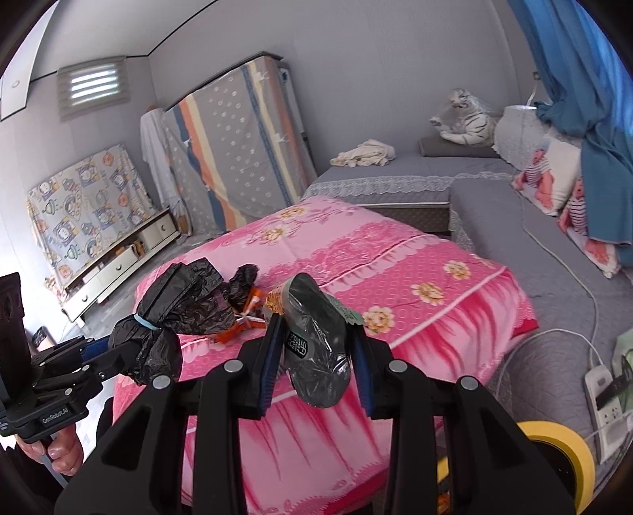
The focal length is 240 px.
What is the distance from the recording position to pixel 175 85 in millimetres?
2243

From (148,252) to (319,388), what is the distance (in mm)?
3115

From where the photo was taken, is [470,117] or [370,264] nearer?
[370,264]

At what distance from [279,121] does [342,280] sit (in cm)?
184.6

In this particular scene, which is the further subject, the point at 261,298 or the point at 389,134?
the point at 389,134

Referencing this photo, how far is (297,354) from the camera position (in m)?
0.108

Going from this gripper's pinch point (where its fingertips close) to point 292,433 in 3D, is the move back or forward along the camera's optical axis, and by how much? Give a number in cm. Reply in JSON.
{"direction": "forward", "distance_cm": 8.3}

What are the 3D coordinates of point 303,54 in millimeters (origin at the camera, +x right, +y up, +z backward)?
(-130, 2016, -1785)

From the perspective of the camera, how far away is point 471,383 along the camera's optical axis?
2.52 inches

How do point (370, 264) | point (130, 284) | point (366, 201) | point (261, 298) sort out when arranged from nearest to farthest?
point (261, 298) → point (370, 264) → point (366, 201) → point (130, 284)

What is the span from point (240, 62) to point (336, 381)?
7.968 feet

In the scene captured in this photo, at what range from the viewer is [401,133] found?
197.8 cm

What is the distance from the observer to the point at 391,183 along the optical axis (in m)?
1.374

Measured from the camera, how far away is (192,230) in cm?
280.6

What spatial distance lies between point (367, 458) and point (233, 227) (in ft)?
8.522

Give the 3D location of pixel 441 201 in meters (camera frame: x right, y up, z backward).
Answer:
(0.739, 0.331, -1.280)

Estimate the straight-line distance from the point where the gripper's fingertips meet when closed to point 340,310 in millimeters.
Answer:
19

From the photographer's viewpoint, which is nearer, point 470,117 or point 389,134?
point 470,117

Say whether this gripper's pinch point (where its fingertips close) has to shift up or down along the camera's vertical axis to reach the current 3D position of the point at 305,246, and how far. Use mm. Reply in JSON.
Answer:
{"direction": "up", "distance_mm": 64}

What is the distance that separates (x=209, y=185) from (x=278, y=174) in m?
0.864

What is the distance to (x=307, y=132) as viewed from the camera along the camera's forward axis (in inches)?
89.39

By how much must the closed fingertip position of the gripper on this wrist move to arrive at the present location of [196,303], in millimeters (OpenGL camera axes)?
(-90, 2, -33)

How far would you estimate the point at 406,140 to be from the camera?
1998 mm

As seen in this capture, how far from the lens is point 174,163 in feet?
7.701

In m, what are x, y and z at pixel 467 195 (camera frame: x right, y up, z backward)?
(0.715, 0.293, -0.966)

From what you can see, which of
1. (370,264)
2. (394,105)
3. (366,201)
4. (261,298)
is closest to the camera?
(261,298)

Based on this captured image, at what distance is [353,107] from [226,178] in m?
1.443
